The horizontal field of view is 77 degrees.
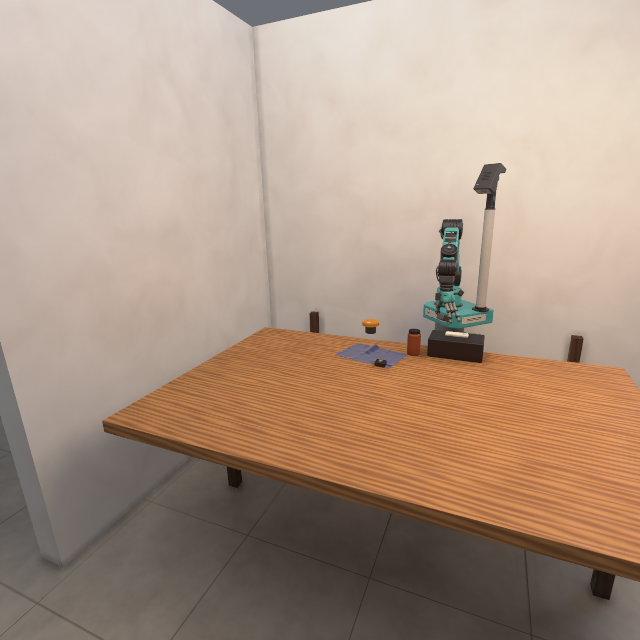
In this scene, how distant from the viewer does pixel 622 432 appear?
1.340 metres

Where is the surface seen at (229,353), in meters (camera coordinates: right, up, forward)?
(-0.483, -0.179, 2.126)

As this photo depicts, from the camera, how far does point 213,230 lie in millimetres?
2474

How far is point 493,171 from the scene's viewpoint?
1.962 meters

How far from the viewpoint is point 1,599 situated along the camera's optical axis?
5.289 feet

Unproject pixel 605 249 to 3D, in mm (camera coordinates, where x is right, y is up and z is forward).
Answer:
(1596, 394, 2226)

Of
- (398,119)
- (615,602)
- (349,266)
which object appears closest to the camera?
(615,602)

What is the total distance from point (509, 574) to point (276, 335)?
1.604 metres

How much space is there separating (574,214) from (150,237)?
2.309m

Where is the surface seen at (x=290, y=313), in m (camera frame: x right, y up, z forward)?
(-0.234, 0.051, 3.152)

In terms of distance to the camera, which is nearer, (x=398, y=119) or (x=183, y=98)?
(x=183, y=98)

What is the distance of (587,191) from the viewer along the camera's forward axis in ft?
7.166

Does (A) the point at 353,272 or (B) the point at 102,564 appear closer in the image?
(B) the point at 102,564

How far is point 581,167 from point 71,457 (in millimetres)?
2917

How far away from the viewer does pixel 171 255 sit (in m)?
2.168

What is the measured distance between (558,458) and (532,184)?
1670 mm

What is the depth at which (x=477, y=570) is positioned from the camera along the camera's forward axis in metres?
1.681

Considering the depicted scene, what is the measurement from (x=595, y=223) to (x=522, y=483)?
1763 millimetres

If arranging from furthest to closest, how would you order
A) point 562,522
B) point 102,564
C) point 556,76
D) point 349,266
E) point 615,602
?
point 349,266, point 556,76, point 102,564, point 615,602, point 562,522

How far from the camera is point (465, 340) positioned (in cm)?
193.8

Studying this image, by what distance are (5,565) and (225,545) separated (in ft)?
3.156

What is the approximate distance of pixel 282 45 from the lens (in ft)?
8.540

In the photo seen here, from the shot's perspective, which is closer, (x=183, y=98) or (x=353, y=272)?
(x=183, y=98)
